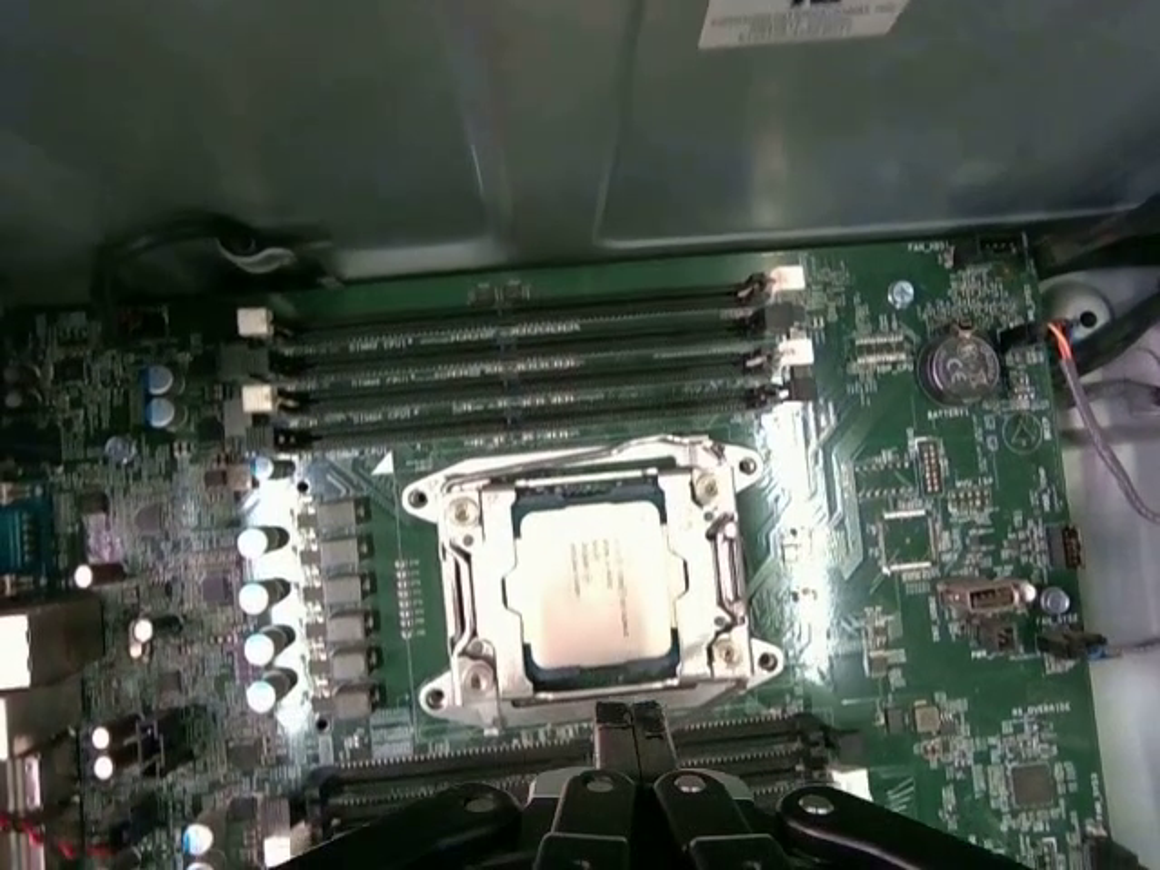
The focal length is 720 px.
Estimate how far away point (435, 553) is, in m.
0.20
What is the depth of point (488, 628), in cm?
19.5
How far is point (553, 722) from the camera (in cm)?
19.9
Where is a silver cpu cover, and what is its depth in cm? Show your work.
Position in the image: (477, 575)
Edge pixels: (444, 598), (743, 564)
Apparent span = sqrt((743 - 444)^2 + (598 - 564)^2) = 301 px
Real span: about 8.3 cm
Distance = focal length * real span / apparent span = 720 * 8.3 / 301 = 19.9 cm
